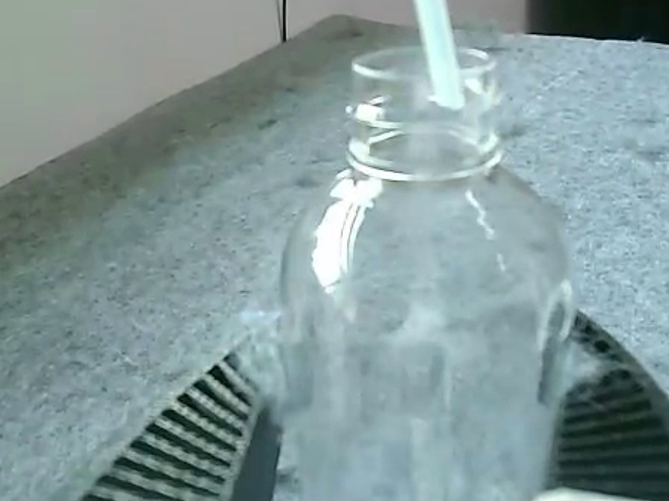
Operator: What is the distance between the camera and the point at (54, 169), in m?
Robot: 0.510 m.
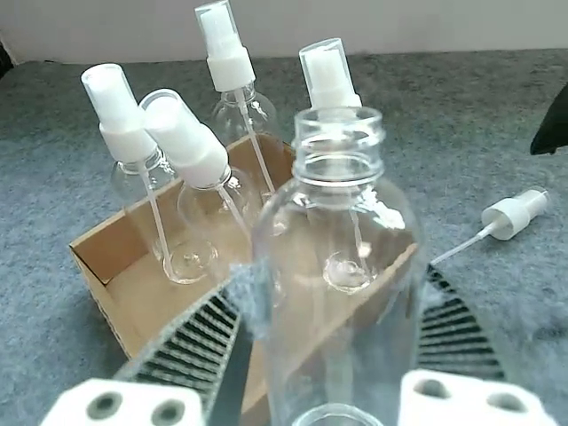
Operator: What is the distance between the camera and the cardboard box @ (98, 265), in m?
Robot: 0.262 m.
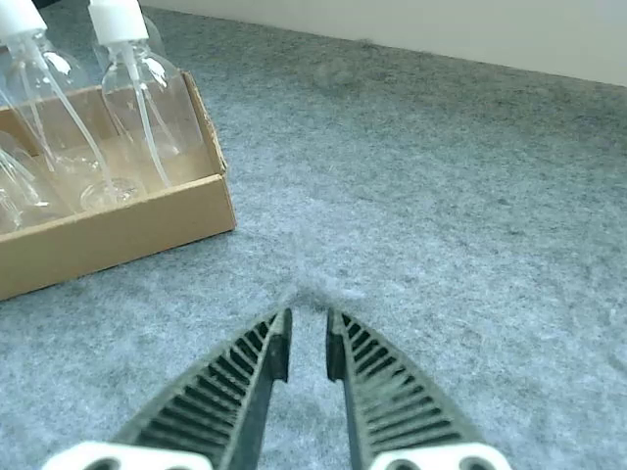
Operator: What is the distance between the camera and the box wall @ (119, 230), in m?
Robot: 0.235 m.
